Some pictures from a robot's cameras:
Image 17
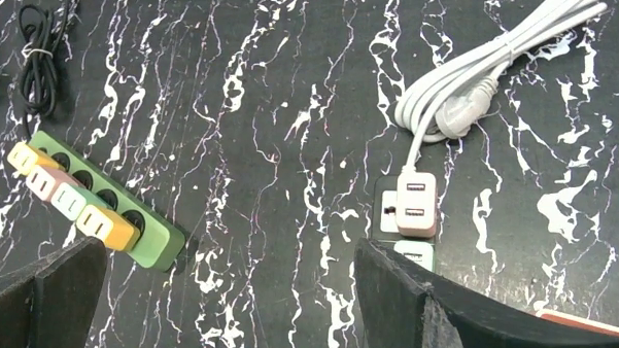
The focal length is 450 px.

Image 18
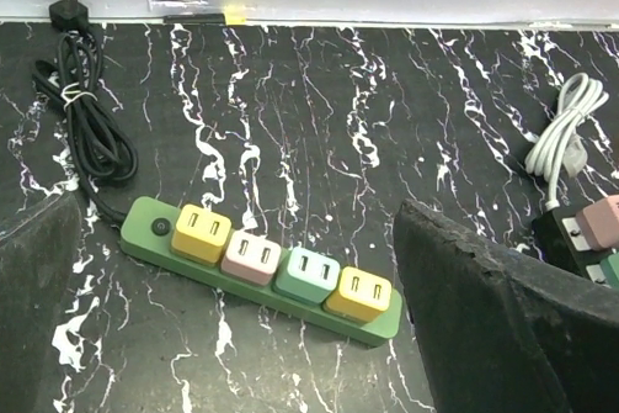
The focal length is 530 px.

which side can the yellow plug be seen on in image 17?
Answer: left
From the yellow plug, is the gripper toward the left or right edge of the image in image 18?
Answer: right
